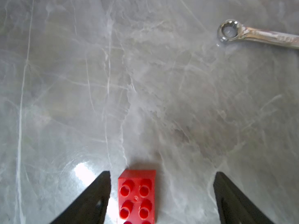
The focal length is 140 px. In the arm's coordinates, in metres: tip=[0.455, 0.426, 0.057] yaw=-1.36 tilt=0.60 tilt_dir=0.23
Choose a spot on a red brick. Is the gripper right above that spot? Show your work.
Red brick: at (137, 196)
Spot straight below the gripper: (163, 161)
Error right in the picture ≈ -0.022 m
Error up in the picture ≈ -0.024 m
Picture right, in the arm's axes = (cos(yaw), sin(yaw)) = (cos(-1.36), sin(-1.36)) = (0.209, -0.978)
Picture up, in the arm's axes = (-sin(yaw), cos(yaw)) = (0.978, 0.209)
Move = error right * picture right + error up * picture up = -0.022 * (0.209, -0.978) + (-0.024) * (0.978, 0.209) = (-0.028, 0.016) m
Goal = tip + move = (0.455, 0.426) + (-0.028, 0.016) = (0.427, 0.442) m
Length of the move = sqrt((-0.028)^2 + 0.016^2) = 0.032 m
Lined up (within 0.02 m)? 0.032 >= 0.02, so no
